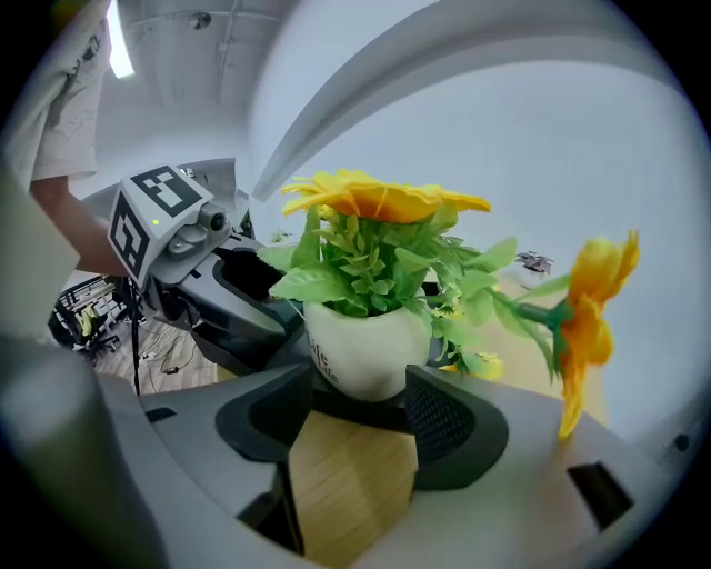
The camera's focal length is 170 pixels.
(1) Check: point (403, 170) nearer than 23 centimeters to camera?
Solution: No.
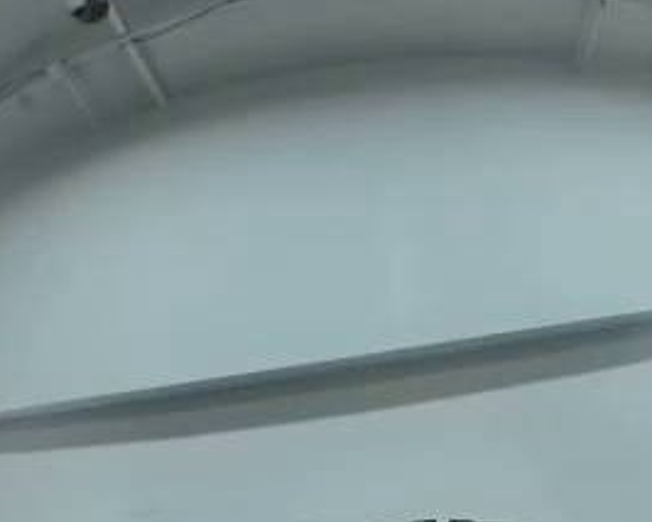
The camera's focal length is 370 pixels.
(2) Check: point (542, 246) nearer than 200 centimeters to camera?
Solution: Yes.
